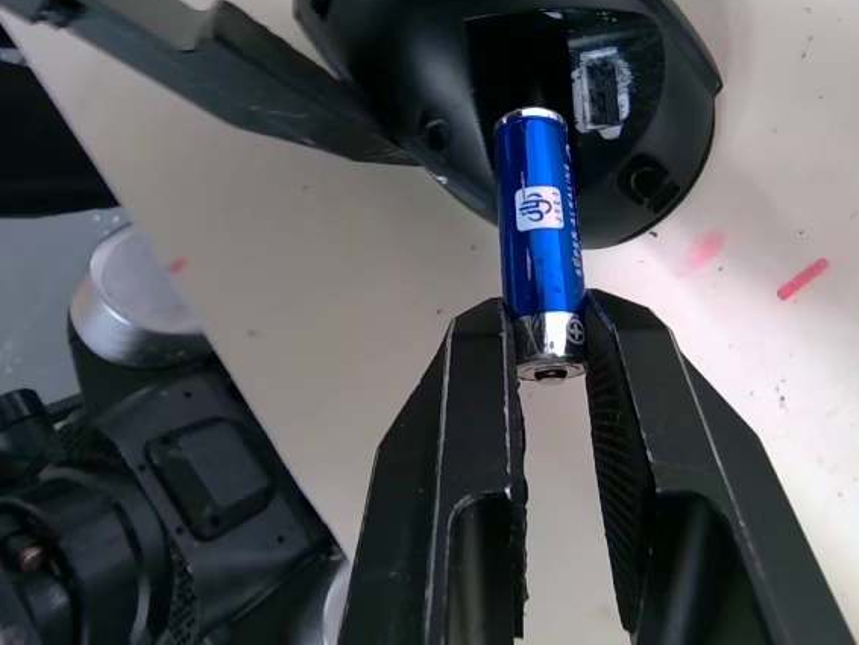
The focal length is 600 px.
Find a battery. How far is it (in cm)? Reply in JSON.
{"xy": [544, 292], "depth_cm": 9.5}
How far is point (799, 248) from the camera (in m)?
0.116
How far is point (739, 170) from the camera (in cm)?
11.9
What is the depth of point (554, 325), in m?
0.092
